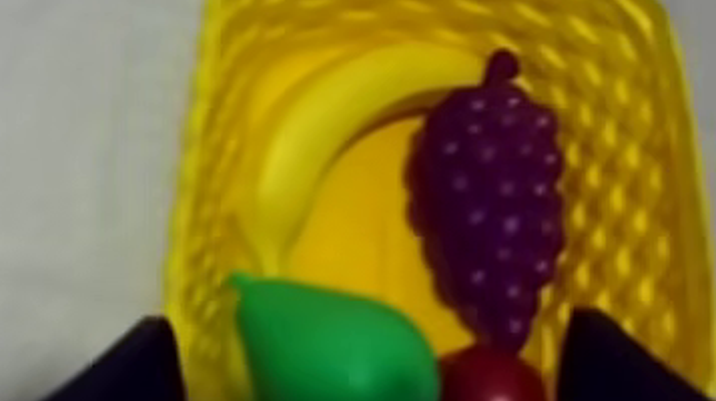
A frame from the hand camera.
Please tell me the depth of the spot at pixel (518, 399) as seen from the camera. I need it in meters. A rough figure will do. Roughly 0.28 meters.
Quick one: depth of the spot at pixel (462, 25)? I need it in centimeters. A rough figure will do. Roughly 34 centimeters.
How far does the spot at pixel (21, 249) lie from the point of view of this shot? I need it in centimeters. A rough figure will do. Roughly 29 centimeters.
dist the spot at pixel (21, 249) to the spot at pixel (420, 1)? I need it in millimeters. Roughly 197 millimeters.
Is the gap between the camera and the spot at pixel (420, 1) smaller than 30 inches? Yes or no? Yes.
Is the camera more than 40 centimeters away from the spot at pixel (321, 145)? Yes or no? No.
